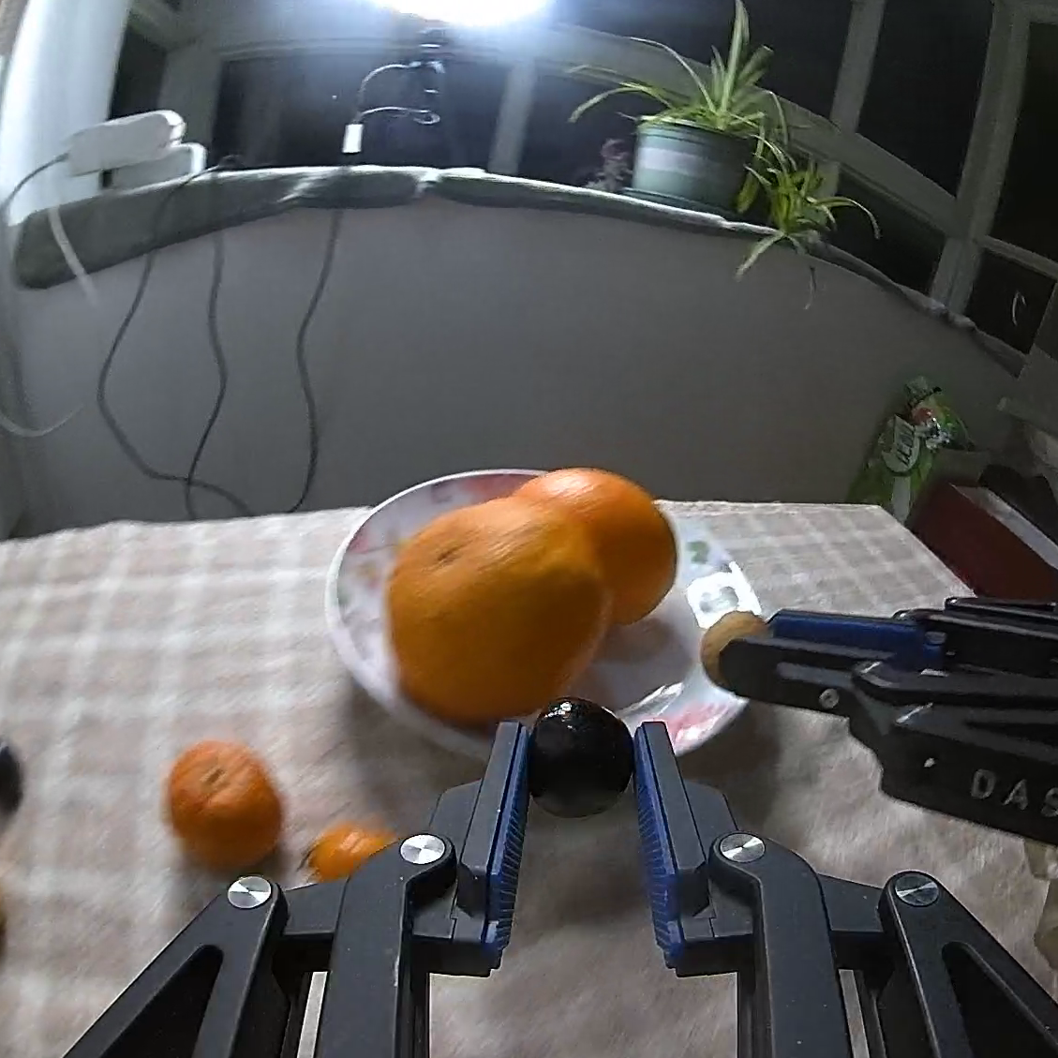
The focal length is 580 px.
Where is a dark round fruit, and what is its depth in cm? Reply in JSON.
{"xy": [580, 769], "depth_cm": 10.7}
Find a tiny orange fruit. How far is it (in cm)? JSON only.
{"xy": [220, 795], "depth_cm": 13.0}
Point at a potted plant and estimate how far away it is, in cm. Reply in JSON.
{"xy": [694, 152], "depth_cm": 50.1}
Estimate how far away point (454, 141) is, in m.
0.475
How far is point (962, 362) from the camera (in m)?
0.768
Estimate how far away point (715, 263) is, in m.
0.554
